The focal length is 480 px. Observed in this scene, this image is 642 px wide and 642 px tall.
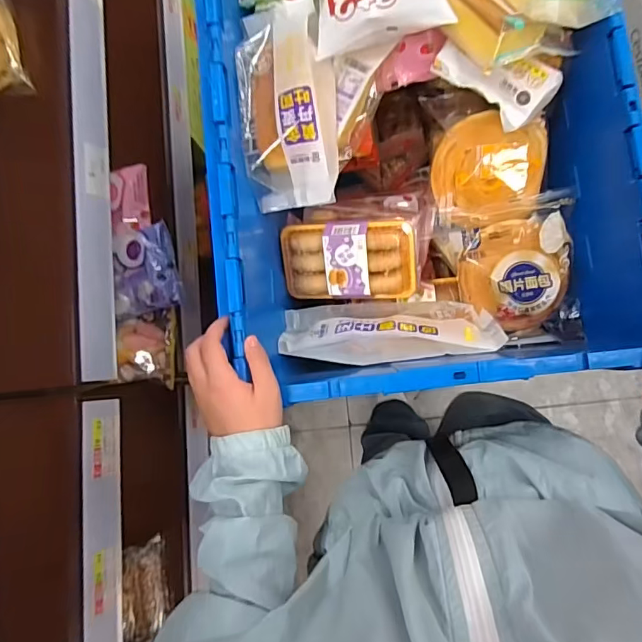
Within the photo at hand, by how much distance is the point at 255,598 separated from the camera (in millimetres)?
370

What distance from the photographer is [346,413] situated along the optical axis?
131.4cm

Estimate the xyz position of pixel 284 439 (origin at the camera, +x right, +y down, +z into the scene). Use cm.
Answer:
(-2.7, 10.0, 42.6)

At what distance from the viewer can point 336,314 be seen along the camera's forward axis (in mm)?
584

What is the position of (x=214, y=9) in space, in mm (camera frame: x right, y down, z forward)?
(-99, -304, 477)

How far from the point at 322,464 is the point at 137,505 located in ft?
1.859

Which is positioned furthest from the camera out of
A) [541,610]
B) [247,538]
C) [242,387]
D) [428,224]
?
[428,224]

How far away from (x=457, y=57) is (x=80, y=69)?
1.489 feet

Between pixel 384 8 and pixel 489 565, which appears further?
pixel 384 8

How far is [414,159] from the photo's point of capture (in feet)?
2.348

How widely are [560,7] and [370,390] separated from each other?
40.9cm

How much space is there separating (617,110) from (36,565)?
796 millimetres

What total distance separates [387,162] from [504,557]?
1.956 ft

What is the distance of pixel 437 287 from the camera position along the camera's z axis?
2.071 ft

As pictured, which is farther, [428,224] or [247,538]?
[428,224]

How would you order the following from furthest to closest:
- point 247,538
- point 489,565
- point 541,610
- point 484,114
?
point 484,114 > point 247,538 > point 489,565 > point 541,610

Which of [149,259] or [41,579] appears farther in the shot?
[149,259]

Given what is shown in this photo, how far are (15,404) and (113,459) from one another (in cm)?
14.2

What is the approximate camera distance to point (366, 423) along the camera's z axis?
4.271ft

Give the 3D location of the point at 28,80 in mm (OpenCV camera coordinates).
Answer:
(-339, -287, 612)

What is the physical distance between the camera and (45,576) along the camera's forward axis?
2.020 ft

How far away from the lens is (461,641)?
0.215 meters

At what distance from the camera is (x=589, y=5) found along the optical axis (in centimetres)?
42.7
